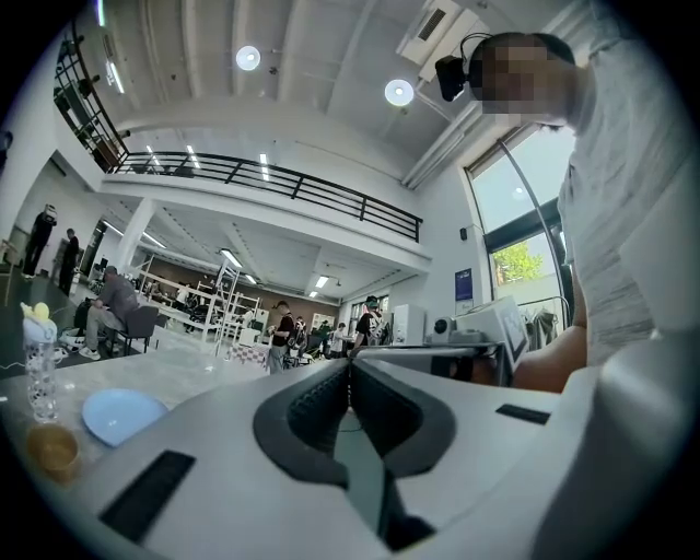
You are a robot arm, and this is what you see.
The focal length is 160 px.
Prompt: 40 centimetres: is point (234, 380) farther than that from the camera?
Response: Yes.

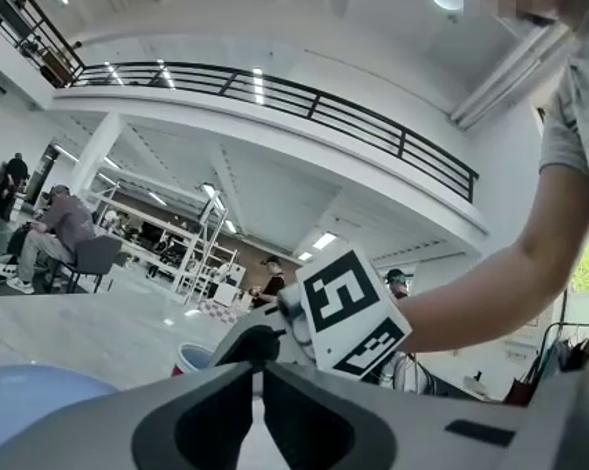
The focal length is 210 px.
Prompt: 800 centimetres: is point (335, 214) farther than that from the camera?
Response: No.

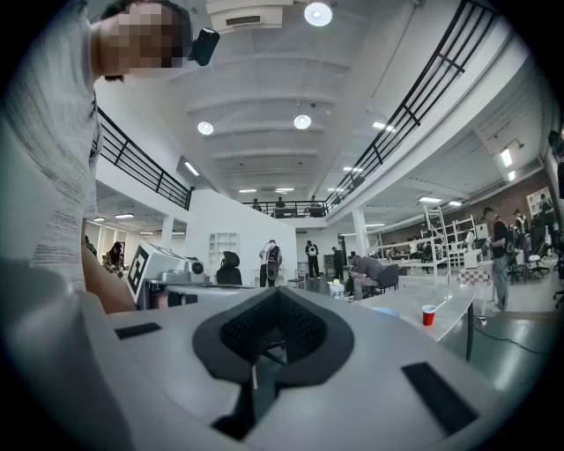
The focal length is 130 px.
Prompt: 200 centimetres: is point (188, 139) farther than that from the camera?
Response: Yes.

